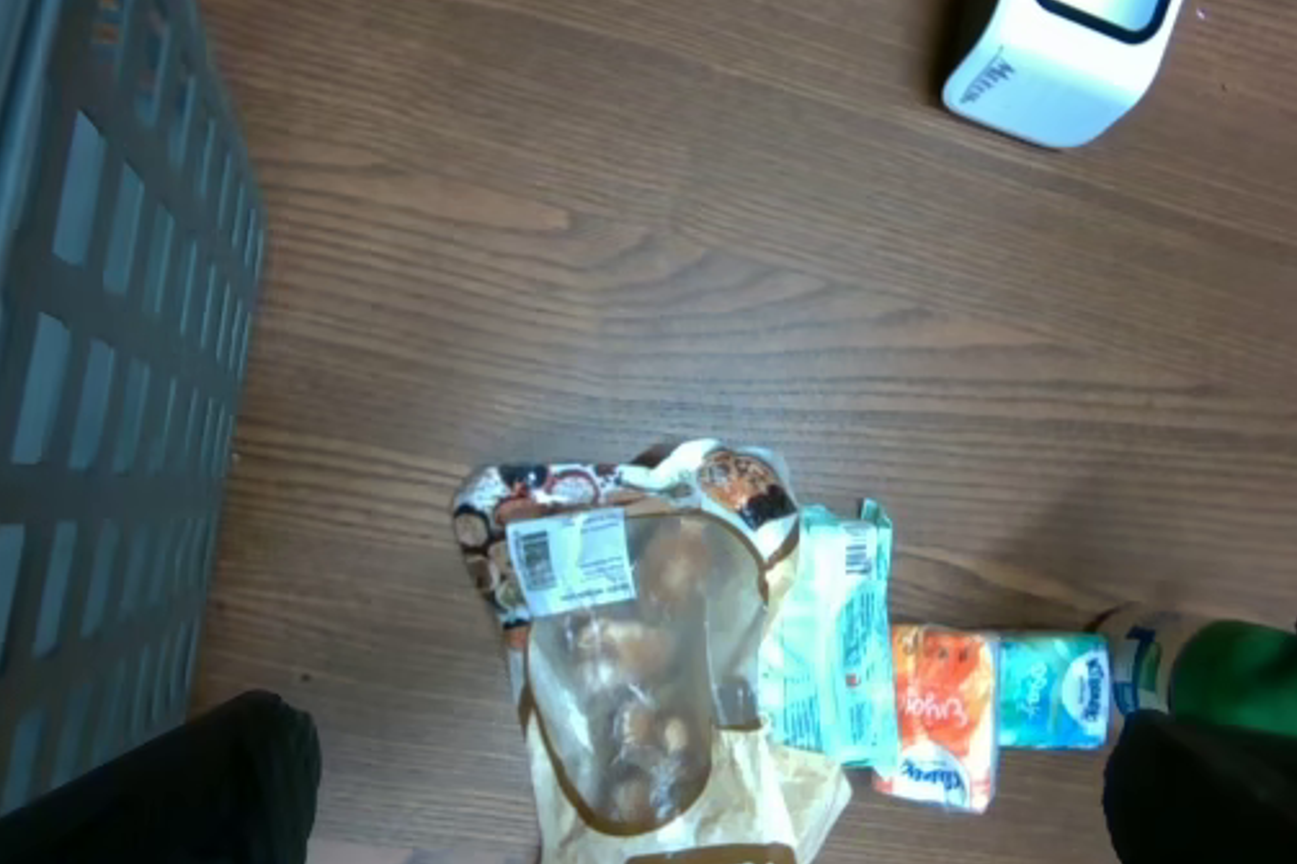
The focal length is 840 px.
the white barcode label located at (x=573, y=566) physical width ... 48 millimeters
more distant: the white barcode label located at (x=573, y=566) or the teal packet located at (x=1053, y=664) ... the teal packet
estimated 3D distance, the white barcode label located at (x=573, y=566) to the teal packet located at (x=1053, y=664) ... 235 millimeters
